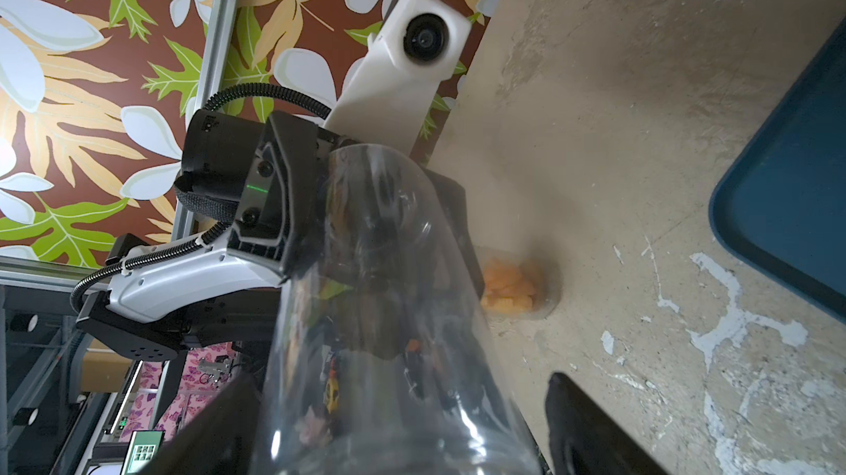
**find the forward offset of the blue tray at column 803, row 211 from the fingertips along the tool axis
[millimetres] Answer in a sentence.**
The gripper's remaining advance to be level with the blue tray at column 803, row 211 is 126mm.

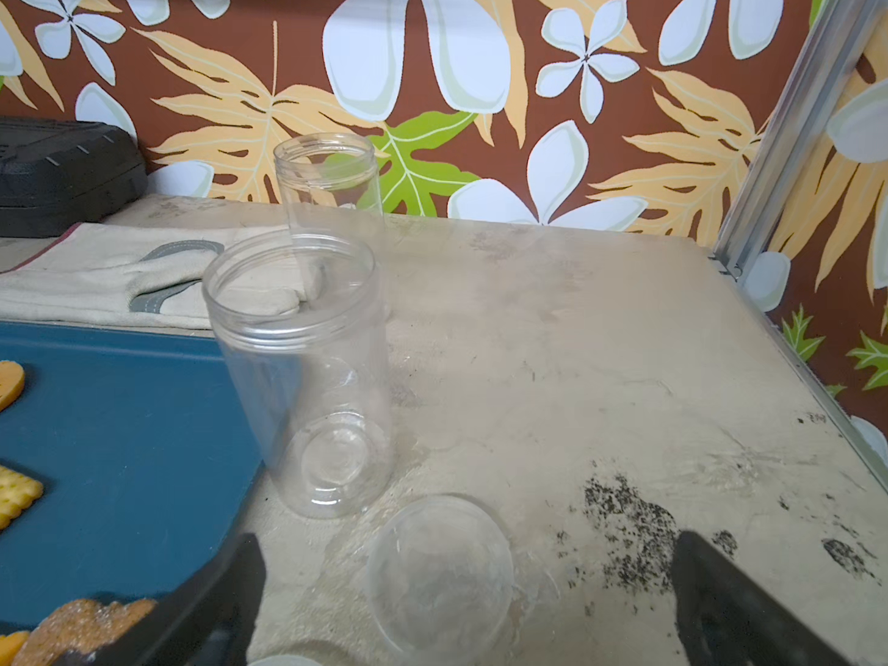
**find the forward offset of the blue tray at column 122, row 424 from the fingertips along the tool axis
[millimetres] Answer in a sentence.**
The gripper's remaining advance to be level with the blue tray at column 122, row 424 is 122mm.

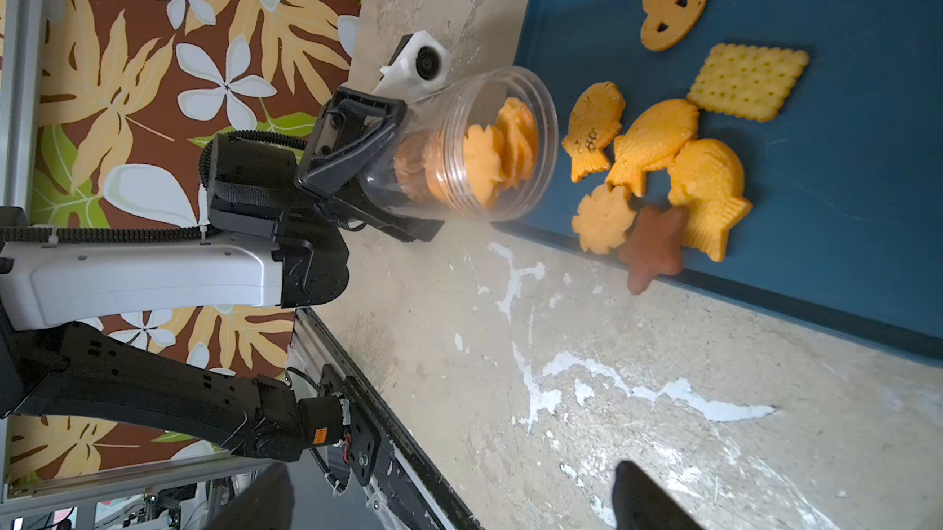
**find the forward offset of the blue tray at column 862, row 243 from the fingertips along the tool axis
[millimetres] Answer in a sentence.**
The gripper's remaining advance to be level with the blue tray at column 862, row 243 is 95mm.

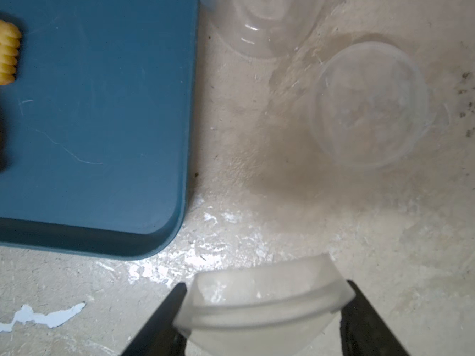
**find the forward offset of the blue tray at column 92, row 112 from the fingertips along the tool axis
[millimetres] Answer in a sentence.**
The gripper's remaining advance to be level with the blue tray at column 92, row 112 is 76mm.

